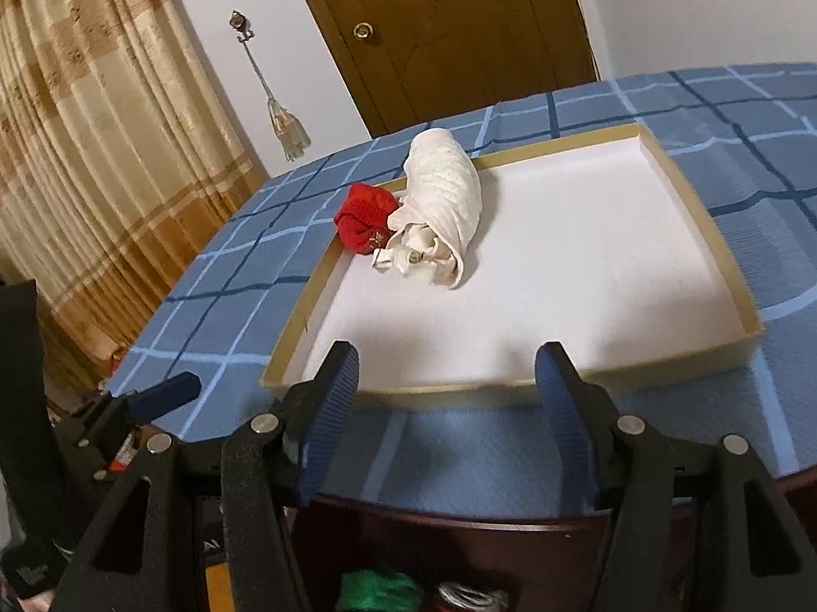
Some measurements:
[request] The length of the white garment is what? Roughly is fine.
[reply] 12 cm.
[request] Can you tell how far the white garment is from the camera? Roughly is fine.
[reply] 28 cm.
